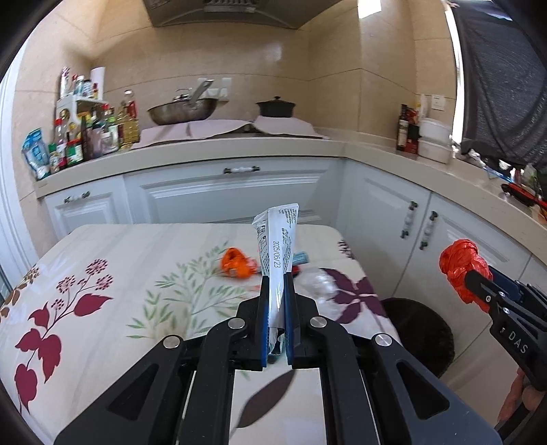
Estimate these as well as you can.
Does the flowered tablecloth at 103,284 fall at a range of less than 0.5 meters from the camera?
Yes

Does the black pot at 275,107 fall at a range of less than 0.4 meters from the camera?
No

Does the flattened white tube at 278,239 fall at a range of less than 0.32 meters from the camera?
Yes

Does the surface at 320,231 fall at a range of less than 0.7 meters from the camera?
Yes

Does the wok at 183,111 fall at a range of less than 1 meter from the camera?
Yes

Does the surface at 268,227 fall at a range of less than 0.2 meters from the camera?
Yes

